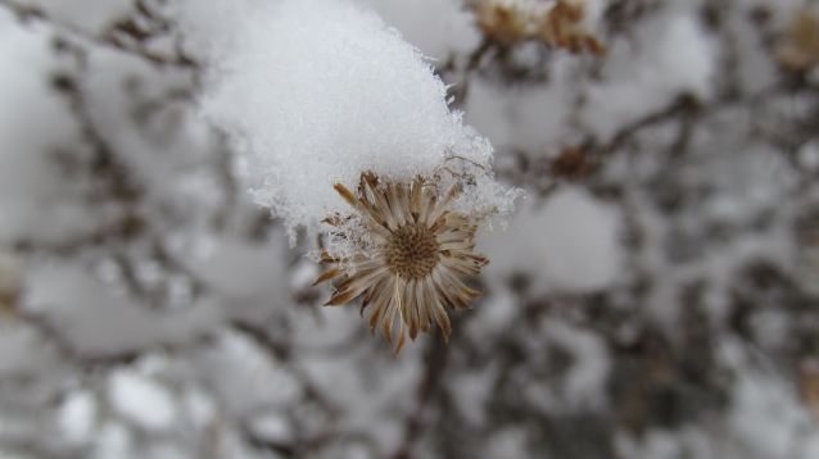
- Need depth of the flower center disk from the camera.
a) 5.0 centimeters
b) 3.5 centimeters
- a
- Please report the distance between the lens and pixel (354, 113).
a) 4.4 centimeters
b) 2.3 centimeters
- a
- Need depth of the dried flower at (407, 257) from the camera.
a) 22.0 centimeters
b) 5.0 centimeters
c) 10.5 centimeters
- b
